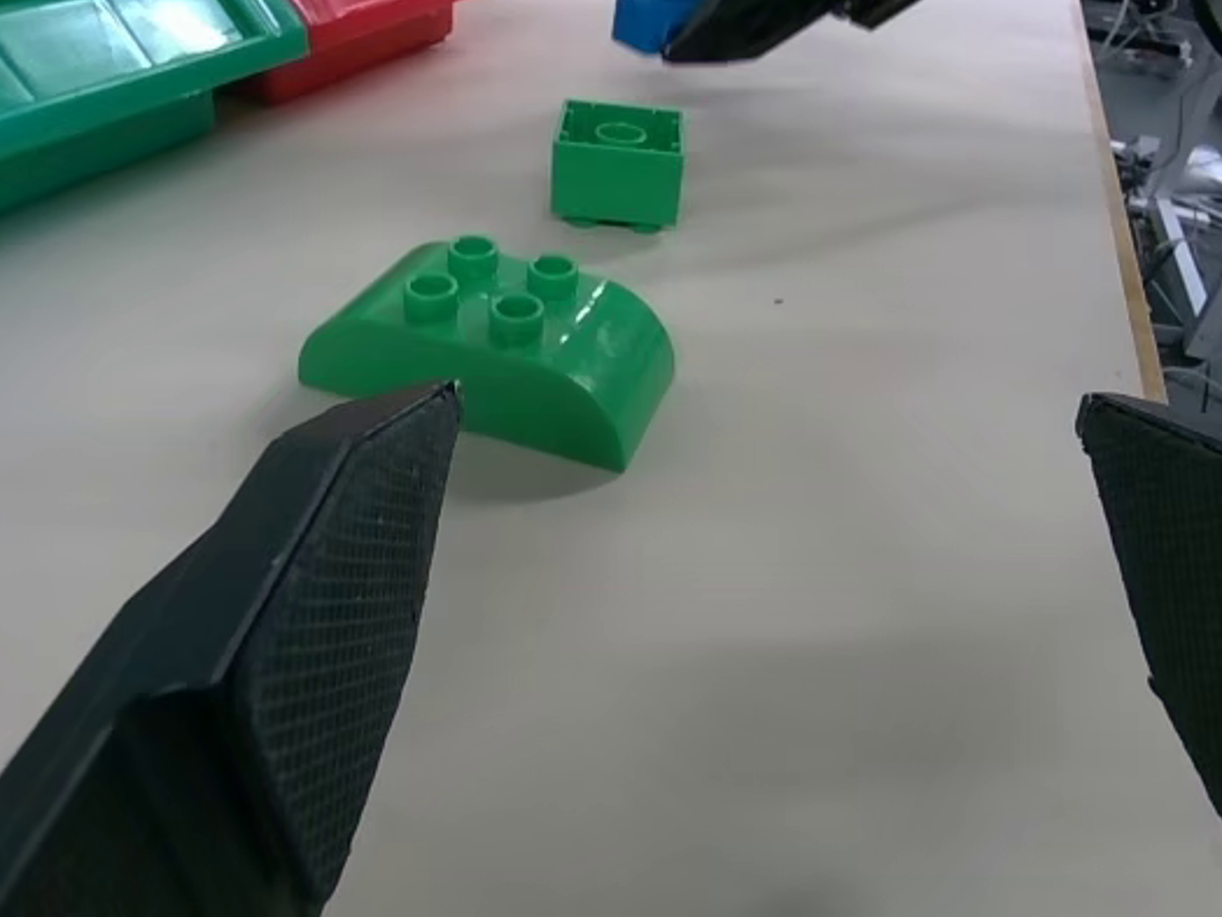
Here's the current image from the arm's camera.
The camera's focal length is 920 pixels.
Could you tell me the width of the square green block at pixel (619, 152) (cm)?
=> Around 3.1 centimetres
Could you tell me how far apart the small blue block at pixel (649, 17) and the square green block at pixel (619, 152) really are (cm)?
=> Around 9.6 centimetres
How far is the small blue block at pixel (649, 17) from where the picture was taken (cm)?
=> Around 29.5 centimetres
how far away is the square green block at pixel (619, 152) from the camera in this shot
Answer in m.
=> Around 0.221 metres
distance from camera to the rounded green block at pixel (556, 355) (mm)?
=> Around 153 millimetres
